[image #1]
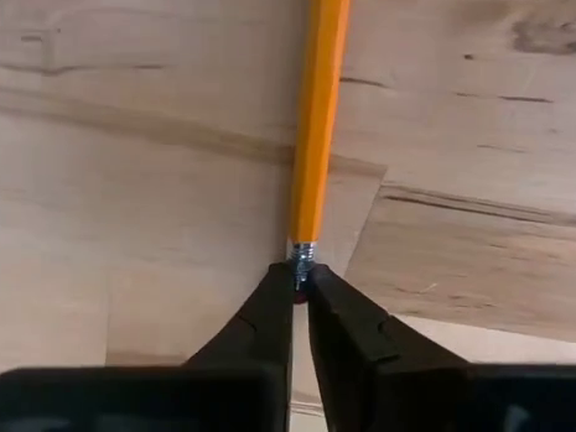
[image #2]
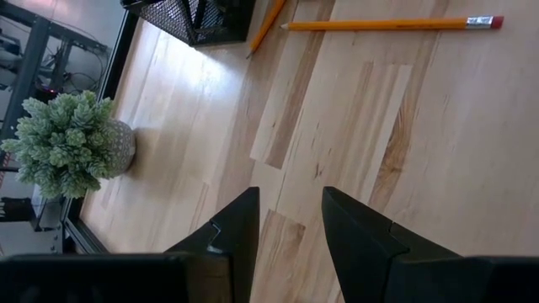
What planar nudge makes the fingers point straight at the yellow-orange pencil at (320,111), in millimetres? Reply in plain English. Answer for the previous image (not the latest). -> 1 mm to the right and 45 mm up in the gripper's own frame.
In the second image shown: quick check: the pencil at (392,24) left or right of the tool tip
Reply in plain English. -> The pencil at (392,24)? right.
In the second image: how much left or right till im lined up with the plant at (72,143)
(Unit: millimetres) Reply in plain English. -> That's 253 mm to the left.
